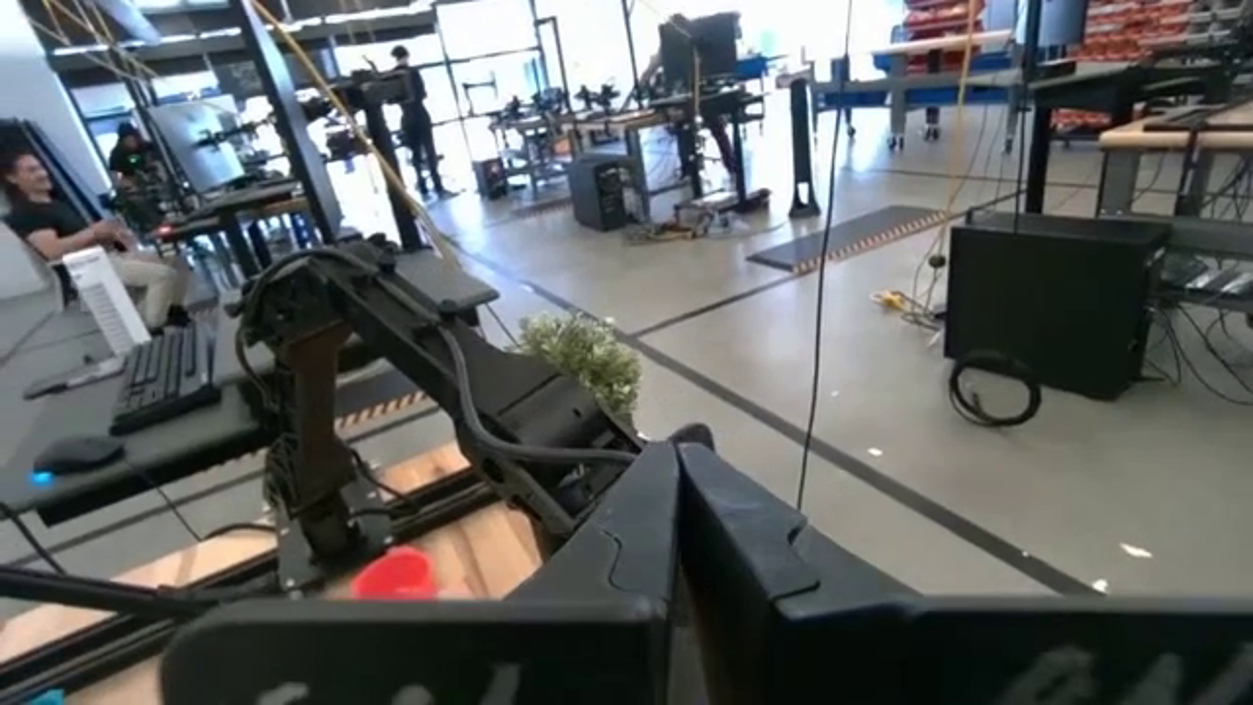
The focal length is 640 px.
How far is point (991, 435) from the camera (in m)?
2.20
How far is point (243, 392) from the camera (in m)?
0.97
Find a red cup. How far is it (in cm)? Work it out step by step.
Position in the image: (398, 578)
Endpoints: (361, 572), (433, 572)
Size in pixels = 433 − 361 = 72 px
True size ≈ 7.4 cm
Depth = focal length × true size / size in pixels = 640 × 7.4 / 72 = 65.8 cm
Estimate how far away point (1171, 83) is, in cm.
252.6
